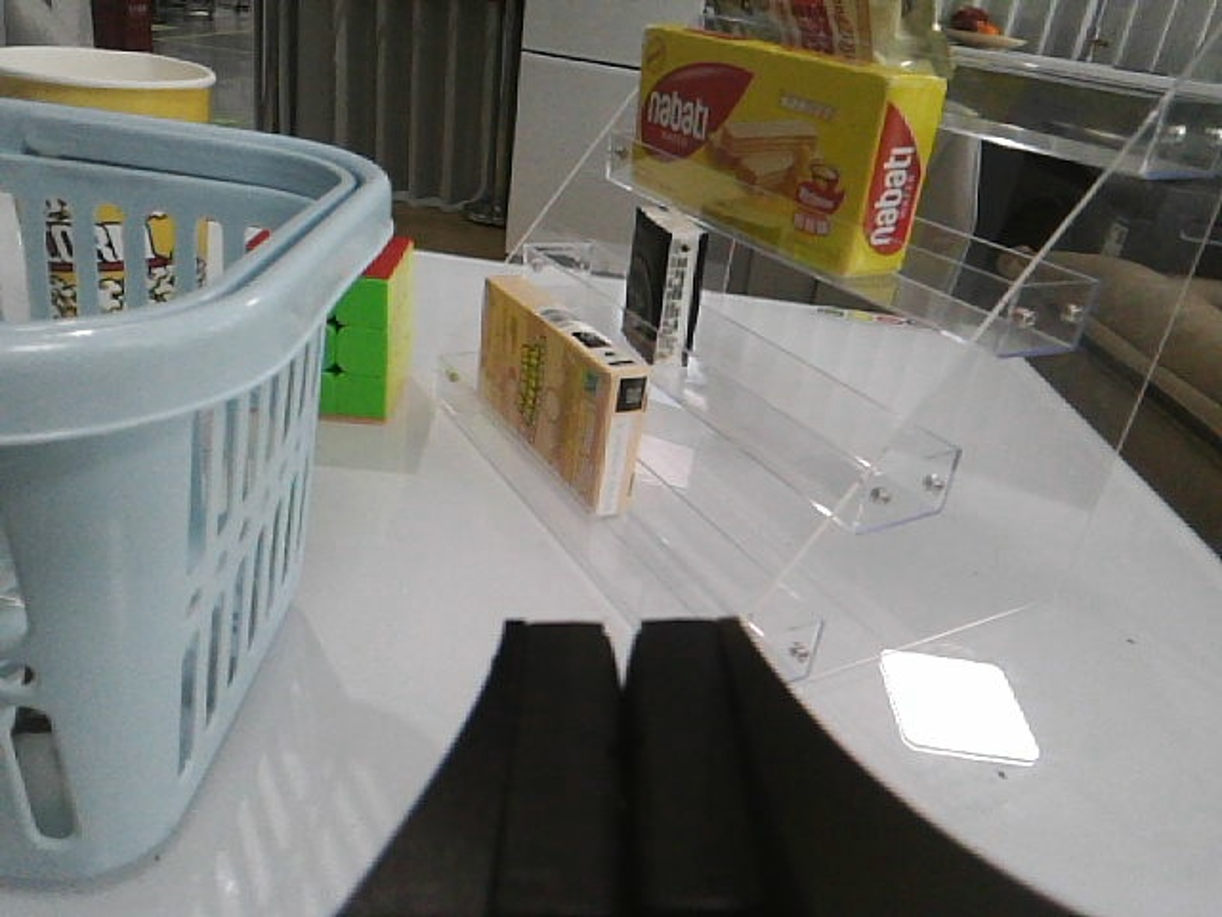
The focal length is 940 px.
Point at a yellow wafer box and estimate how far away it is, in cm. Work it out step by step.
Location: (795, 148)
Edge pixels: (761, 242), (797, 51)
Size in pixels = √((797 − 761)² + (242 − 51)²) = 194 px
Physical size ≈ 9.1 cm
Distance = focal length × physical size ÷ size in pixels = 940 × 9.1 ÷ 194 = 44.1 cm
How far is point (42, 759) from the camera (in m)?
0.247
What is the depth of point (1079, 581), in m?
0.512
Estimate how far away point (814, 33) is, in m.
0.499
